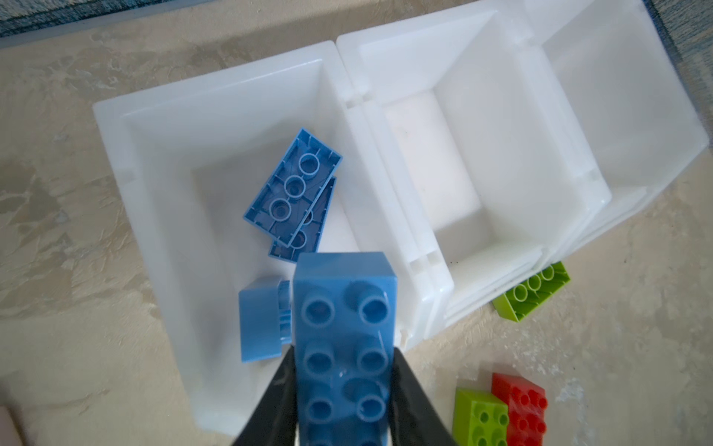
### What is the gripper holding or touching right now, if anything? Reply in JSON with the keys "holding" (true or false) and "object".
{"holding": true, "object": "blue toy brick"}

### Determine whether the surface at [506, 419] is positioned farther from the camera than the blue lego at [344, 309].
yes

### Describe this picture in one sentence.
A gripper holds a toy brick above a row of white bins, with blue bricks in one bin and green and red bricks on the surface beside them.

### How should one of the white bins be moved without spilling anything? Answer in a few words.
Keep it level and lift gently.

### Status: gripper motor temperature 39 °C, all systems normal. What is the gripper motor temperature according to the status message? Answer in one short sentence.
The gripper motor temperature is 39 °C.

